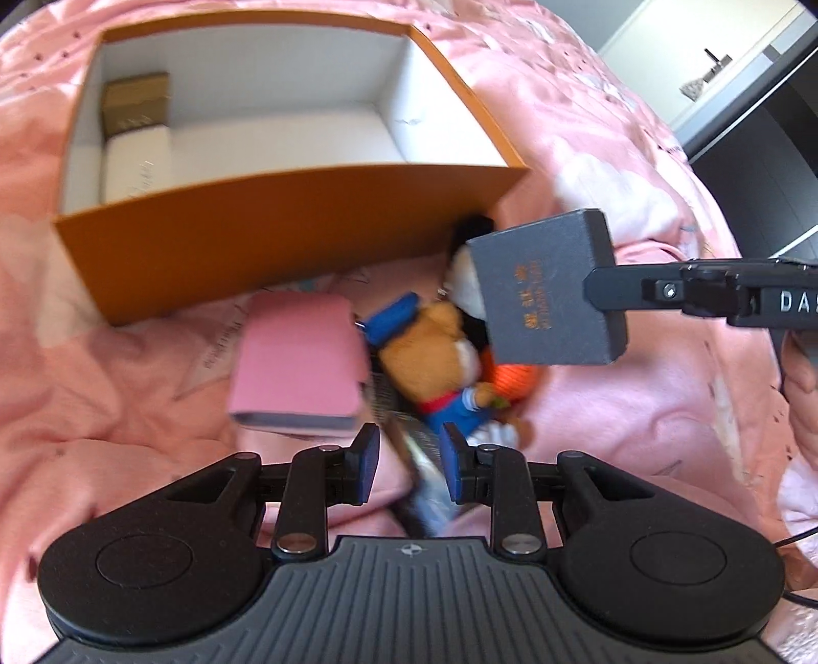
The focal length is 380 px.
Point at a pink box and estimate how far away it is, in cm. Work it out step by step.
Pixel: (299, 362)
Edges: (238, 354), (369, 372)
Span in pixels = √((369 − 238)² + (372 − 354)²) = 132 px
Real span ≈ 7.8 cm
Distance = focal length × real span ÷ span in pixels = 380 × 7.8 ÷ 132 = 22.5 cm
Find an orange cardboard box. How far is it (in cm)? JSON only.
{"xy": [287, 245], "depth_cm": 21.4}
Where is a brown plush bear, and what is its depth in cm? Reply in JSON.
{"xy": [435, 352], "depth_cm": 22.6}
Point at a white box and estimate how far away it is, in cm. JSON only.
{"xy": [136, 161], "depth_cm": 21.1}
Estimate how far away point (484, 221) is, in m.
0.288
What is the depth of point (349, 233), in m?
0.234
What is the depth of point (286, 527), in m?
0.063
